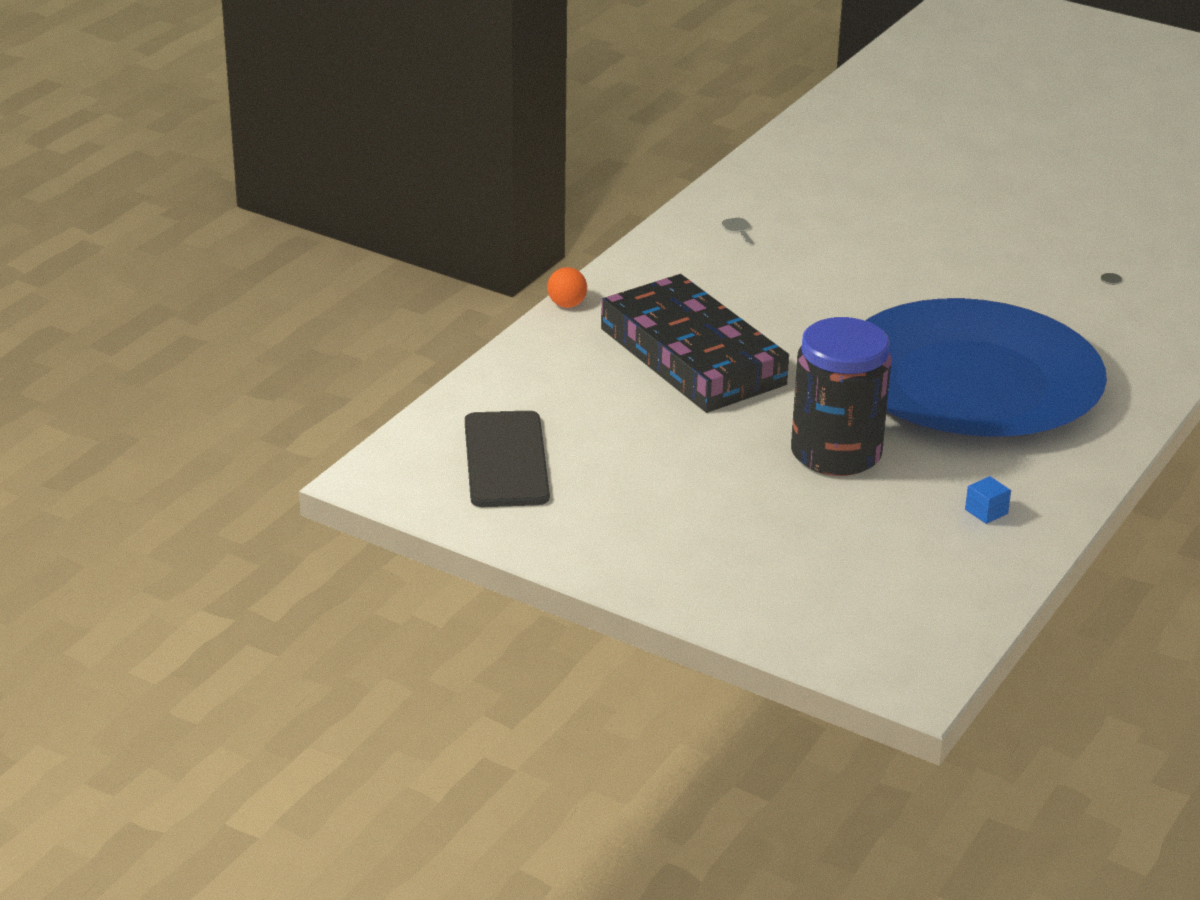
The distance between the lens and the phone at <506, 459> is 2.17 meters.
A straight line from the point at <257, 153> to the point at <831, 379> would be 1.86 meters long.
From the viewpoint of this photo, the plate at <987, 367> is 2.32 meters away.
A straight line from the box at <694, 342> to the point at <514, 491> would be 0.27 meters long.
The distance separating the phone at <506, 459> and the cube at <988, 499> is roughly 0.43 meters.
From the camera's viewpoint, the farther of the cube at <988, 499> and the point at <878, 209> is the point at <878, 209>.
